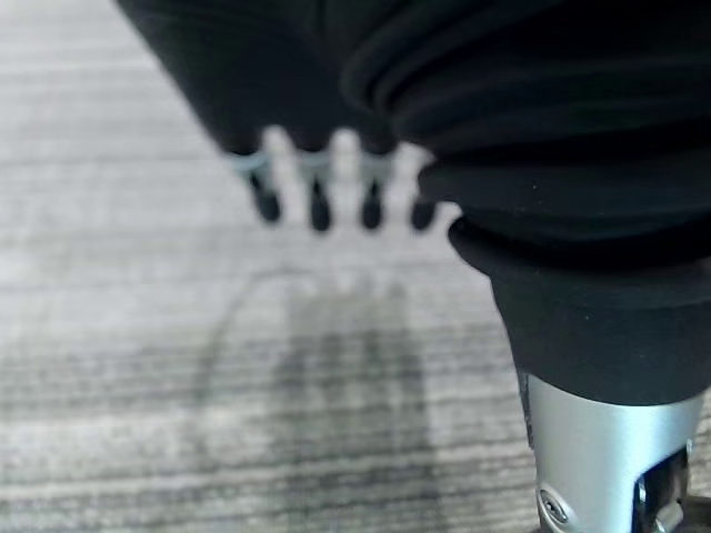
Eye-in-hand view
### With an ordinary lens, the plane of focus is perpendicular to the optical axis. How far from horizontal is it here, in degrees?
26

